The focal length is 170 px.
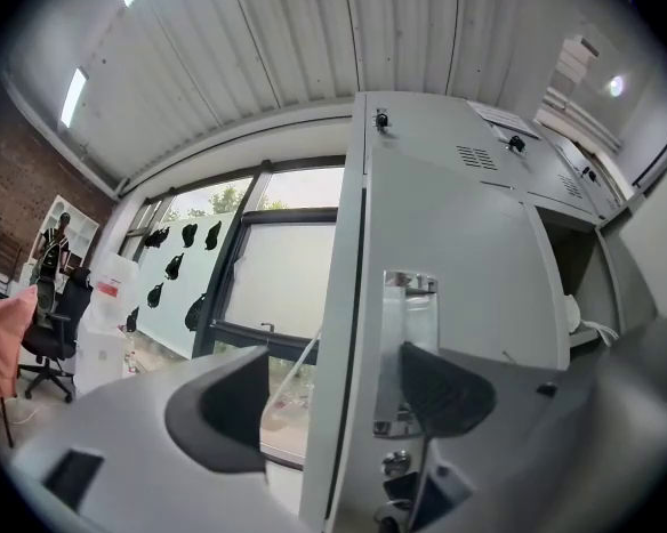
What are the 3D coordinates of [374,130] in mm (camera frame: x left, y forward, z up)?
(-80, 286, 271)

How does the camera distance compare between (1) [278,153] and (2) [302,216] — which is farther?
(1) [278,153]

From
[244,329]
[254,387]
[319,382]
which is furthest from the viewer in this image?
[244,329]

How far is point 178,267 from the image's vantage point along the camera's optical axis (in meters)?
1.216

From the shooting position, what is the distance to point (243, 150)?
4.390 feet

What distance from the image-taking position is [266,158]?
1.430 m

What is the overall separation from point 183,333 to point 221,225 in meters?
0.904

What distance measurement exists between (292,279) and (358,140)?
85.0cm

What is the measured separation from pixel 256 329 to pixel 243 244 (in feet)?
2.061

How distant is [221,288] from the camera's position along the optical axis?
1015mm

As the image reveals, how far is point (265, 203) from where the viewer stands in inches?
53.23

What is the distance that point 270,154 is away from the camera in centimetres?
139.4

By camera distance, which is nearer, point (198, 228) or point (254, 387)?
point (254, 387)

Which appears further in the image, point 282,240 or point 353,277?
point 282,240

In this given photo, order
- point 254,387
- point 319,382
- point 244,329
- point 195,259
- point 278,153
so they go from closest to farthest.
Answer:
point 254,387 → point 319,382 → point 244,329 → point 195,259 → point 278,153

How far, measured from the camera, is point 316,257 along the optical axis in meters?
1.046

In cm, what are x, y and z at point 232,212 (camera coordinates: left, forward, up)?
(87.1, 133.3, 46.1)

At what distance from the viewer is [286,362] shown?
86.8 cm

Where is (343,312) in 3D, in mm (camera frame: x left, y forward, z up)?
(-9, 166, -45)

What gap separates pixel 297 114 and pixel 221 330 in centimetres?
167.5

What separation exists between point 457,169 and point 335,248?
0.238 m

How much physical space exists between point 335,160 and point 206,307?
4.957 ft

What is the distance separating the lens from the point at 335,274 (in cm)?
18.3
